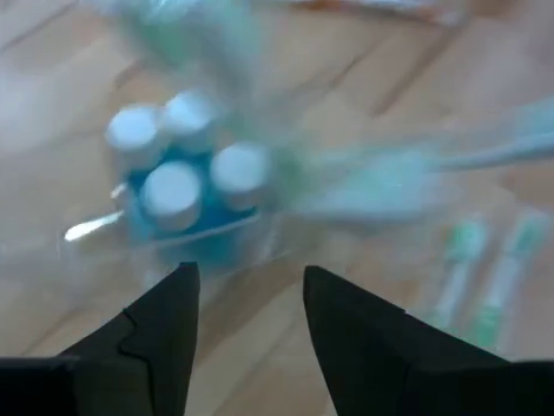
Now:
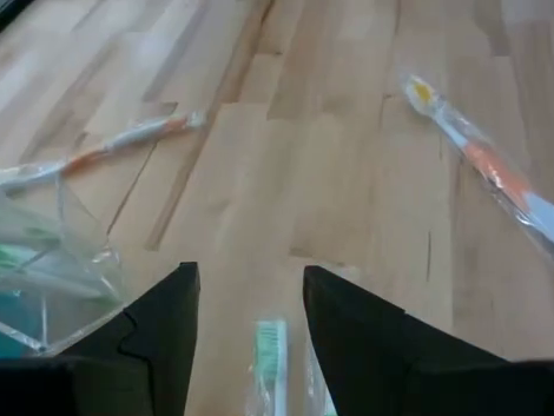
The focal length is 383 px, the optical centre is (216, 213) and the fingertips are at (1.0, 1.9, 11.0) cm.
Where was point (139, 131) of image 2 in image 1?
[394, 2]
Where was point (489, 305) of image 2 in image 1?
out of view
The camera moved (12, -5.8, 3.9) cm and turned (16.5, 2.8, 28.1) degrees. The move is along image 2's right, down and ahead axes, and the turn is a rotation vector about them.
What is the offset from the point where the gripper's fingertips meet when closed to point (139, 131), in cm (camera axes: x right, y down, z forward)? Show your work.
Match in image 1: (394, 2)
Lens distortion: small
With the camera's turn undone = (394, 2) rotated by (-16.5, -2.8, -28.1) degrees = (273, 83)
Shift in x = 273 − 139 = 134 px
Pixels from centre = 273 − 216 = 57 px
Depth = (focal length × move right − pixels from centre × move ahead) ÷ shift = (383 × 12 − 57 × 3.9) ÷ 134 = (4596 − 222.3) ÷ 134 = 4373.7 ÷ 134 = 32.6 cm
Right of the camera = (x − centre x) × depth ÷ focal length = (139 − 216) × 32.6 ÷ 383 = -6.6 cm
Down from the camera = (y − centre y) × depth ÷ focal length = (131 − 213) × 32.6 ÷ 383 = -7.0 cm
From the fingertips = (right, down, depth) − fingertips = (-6.6, -7.0, 32.6) − (1.0, 1.9, 11.0) = (-7.6, -8.9, 21.6) cm
Between the fingers? no
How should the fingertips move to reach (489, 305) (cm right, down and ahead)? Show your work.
Match in image 1: out of view, so can't triangulate
Estimated depth ≈ 19.5 cm
Right of the camera ≈ 14.1 cm
Down from the camera ≈ 4.8 cm
From the fingertips = (right, down, depth) − fingertips = (14.1, 4.8, 19.5) − (1.0, 1.9, 11.0) = (13.1, 2.9, 8.5) cm
Between the fingers? no
